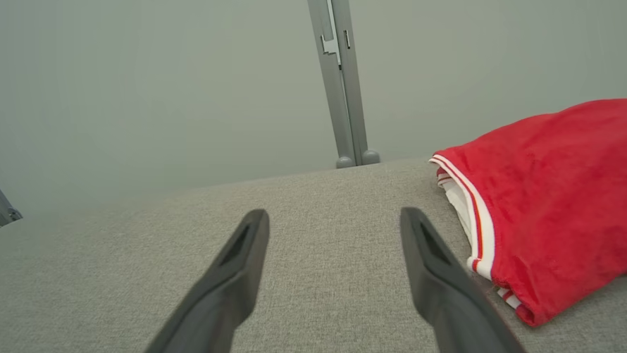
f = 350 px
How far from pixel (302, 330) is pixel (110, 34)?
A. 5.7 in
B. 11.7 in
C. 2.8 in
D. 24.1 in
D
Need depth of pixel (110, 34) from the camera.
A. 23.7 in
B. 45.3 in
A
What's the range from the camera to pixel (220, 70)?
A. 44.7 in
B. 24.3 in
C. 82.1 in
B
Are the camera and pixel (563, 344) separated by more than 3.4 in?
A. No
B. Yes
B
How far back from the lens is pixel (377, 183)?
A. 10.6 in
B. 15.1 in
C. 7.5 in
B
pixel (265, 101) further from lens than pixel (160, 273)
A. Yes
B. No
A
dist pixel (160, 273) to pixel (220, 70)?
A. 6.0 in
B. 16.1 in
C. 9.8 in
D. 3.7 in
B
Please verify whether the lens is less than 20 in from pixel (302, 330).
A. No
B. Yes
B
